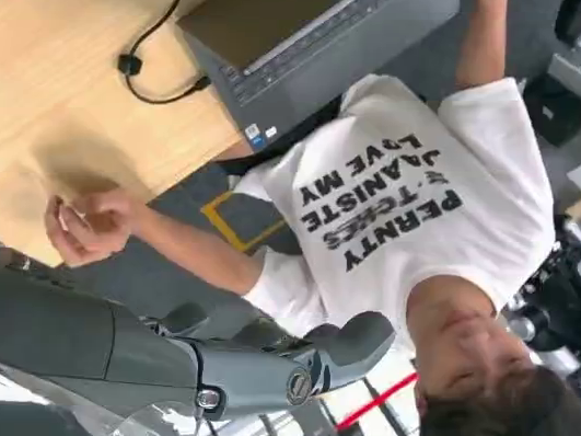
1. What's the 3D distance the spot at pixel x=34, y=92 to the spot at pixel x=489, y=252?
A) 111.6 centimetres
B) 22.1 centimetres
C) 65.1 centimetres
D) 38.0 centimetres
C
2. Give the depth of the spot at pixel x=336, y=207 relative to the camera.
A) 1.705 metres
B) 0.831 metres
B
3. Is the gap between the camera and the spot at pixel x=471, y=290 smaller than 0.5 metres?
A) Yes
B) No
B
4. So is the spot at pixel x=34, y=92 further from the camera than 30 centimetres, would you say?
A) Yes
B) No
A
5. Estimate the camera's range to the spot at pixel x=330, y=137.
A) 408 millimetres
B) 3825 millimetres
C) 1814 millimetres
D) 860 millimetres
D
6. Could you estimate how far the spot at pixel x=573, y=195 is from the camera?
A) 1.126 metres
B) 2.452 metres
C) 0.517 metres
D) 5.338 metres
B
